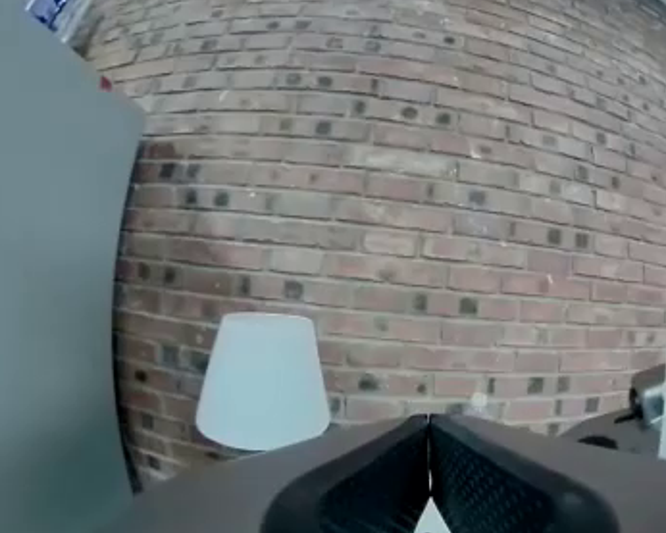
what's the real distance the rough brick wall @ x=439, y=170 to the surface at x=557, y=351 49.2 cm
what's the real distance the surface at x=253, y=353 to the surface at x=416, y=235 37.1 cm
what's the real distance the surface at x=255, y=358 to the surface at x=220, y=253 29.5 cm
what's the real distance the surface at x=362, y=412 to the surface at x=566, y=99 91.7 cm
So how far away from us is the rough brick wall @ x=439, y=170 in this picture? 57.6 cm
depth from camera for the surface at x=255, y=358 42.1 cm
